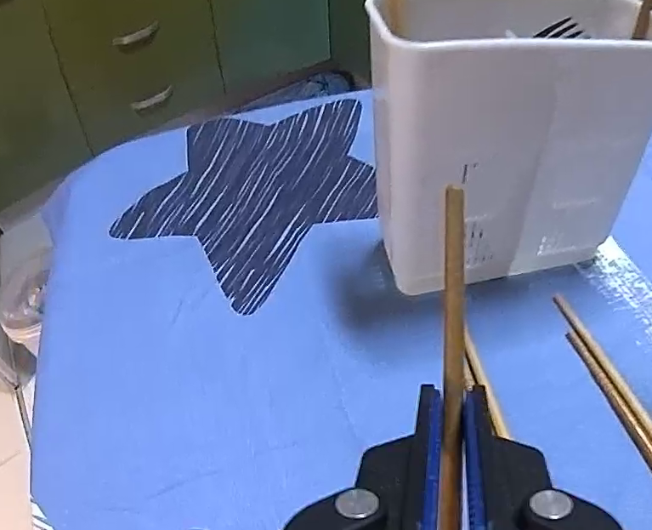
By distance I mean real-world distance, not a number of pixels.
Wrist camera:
Distance between the spot at (371,474) and the spot at (450,451) please
Tell me briefly. ~28 mm
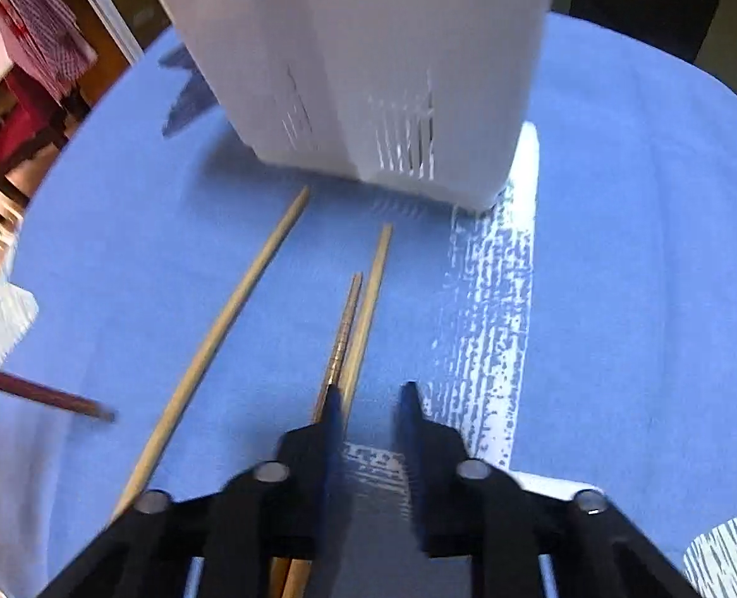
Distance between the spot at (208,102) and the spot at (300,324) please
Tell me briefly. ~187 mm
